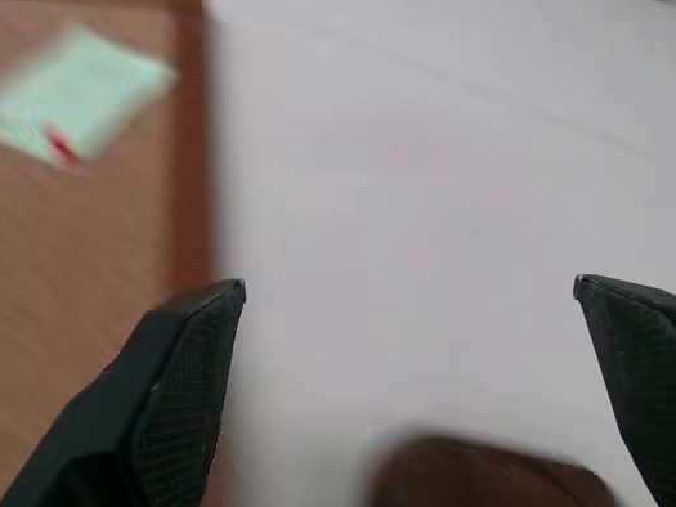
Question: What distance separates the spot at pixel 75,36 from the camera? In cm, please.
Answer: It's 24.3 cm away.

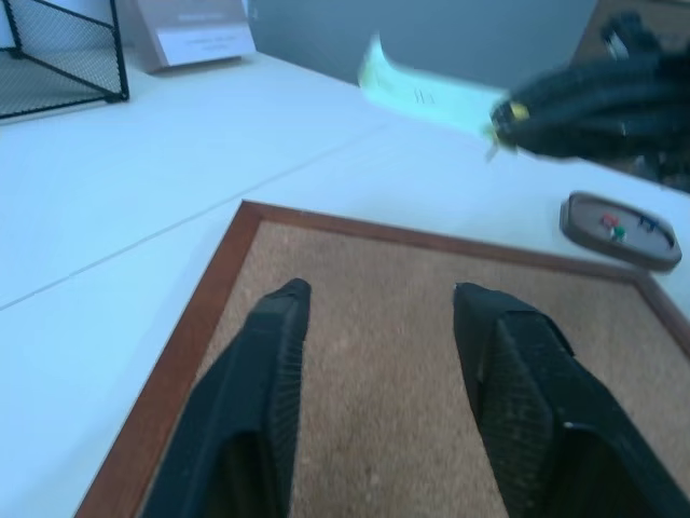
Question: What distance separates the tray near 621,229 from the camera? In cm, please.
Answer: It's 33.2 cm away.

